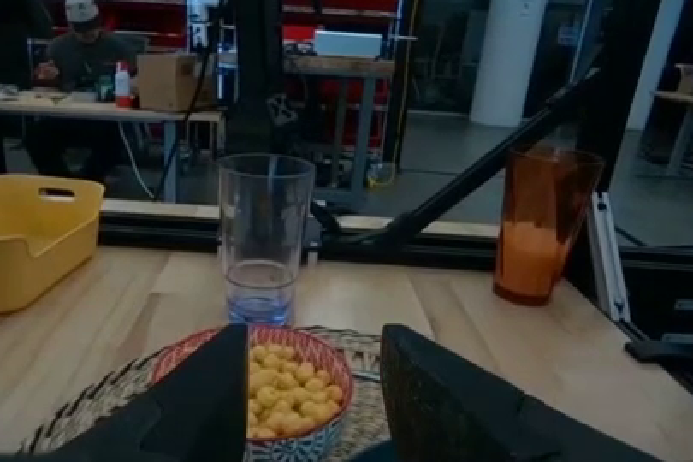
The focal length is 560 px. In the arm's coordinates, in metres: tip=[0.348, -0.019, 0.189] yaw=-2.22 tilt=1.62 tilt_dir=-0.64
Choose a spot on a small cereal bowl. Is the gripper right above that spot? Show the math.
Small cereal bowl: pixel (274, 406)
Where the gripper would land: below the image
Offset right in the image ≈ -0.002 m
Offset up in the image ≈ 0.167 m
Image right, in the arm's axes = (cos(yaw), sin(yaw)) = (cos(-2.22), sin(-2.22)) = (-0.605, -0.797)
Image up, in the arm's axes = (-sin(yaw), cos(yaw)) = (0.797, -0.605)
Move = offset right × image right + offset up × image up = -0.002 × (-0.605, -0.797) + 0.167 × (0.797, -0.605) = (0.134, -0.099) m
Target = tip + move = (0.348, -0.019) + (0.134, -0.099) = (0.482, -0.118) m
Length of the move = √(0.134² + (-0.099)²) = 0.167 m
Lined up (within 0.02 m)? 0.167 ≥ 0.02, so no
